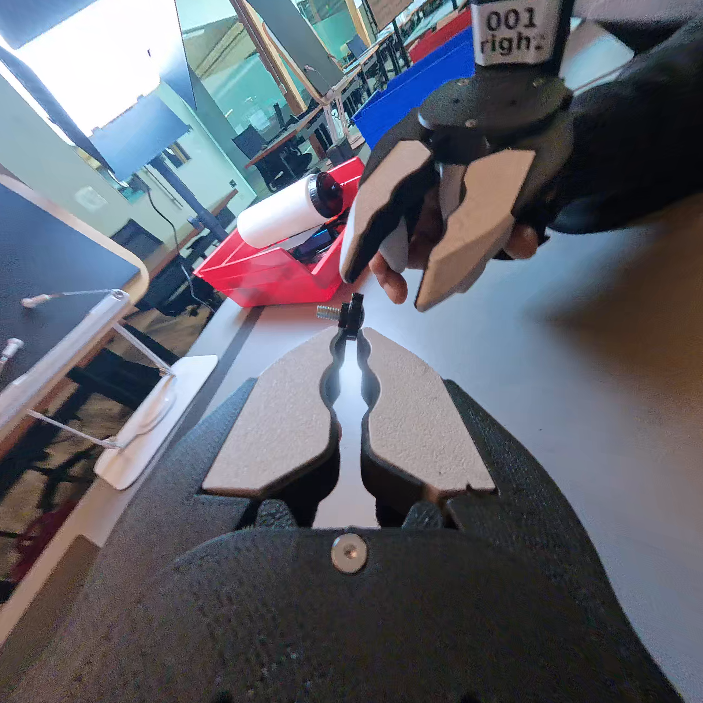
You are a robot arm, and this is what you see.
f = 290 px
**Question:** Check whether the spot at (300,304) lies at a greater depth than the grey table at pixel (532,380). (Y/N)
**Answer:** Y

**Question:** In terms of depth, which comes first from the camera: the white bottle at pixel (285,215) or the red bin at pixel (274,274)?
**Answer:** The red bin is in front.

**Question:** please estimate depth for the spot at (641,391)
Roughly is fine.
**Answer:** About 17 cm from the camera.

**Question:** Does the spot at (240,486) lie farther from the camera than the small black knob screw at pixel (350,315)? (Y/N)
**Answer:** N

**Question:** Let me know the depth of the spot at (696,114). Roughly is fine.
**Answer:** The camera is 20 cm from the spot at (696,114).

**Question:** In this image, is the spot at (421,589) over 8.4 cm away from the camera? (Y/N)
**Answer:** N

